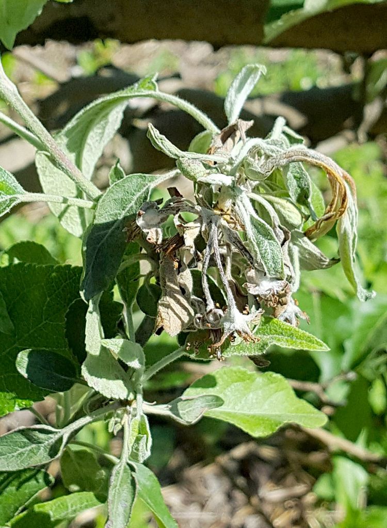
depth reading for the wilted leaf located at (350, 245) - 27 cm
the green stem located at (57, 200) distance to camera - 27 cm
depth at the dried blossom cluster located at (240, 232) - 27 cm
